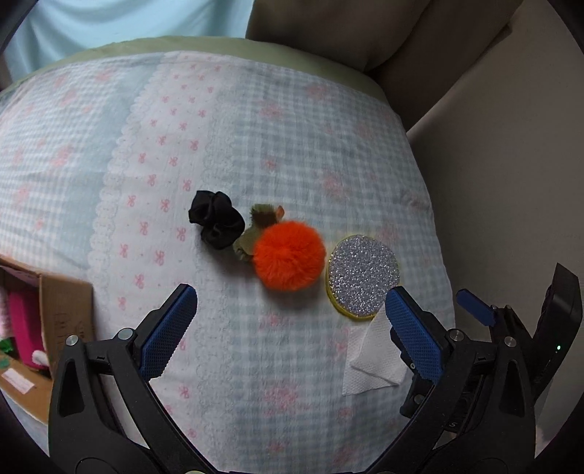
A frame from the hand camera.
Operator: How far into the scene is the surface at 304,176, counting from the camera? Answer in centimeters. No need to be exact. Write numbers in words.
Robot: Thirty centimetres
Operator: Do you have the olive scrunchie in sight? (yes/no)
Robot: Yes
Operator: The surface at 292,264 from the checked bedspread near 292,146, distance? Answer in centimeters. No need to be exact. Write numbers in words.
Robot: Nineteen centimetres
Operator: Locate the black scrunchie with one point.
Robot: 216,219
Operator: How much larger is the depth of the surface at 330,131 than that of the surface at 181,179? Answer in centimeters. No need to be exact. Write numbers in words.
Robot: Ten centimetres
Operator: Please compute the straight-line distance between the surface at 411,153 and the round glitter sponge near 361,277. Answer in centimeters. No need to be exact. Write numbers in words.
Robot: Thirty centimetres
